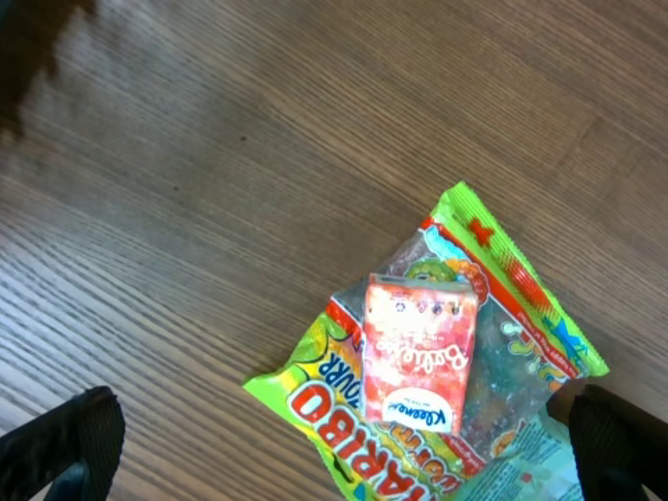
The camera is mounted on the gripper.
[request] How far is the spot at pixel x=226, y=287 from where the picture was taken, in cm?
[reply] 25.8 centimeters
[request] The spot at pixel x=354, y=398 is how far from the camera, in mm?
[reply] 244 millimeters
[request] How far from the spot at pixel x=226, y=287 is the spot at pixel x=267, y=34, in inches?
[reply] 5.5 inches
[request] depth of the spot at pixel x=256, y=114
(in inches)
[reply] 9.7 inches
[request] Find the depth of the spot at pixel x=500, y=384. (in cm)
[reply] 23.7 centimeters
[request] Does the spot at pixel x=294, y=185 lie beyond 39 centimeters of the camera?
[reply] nope
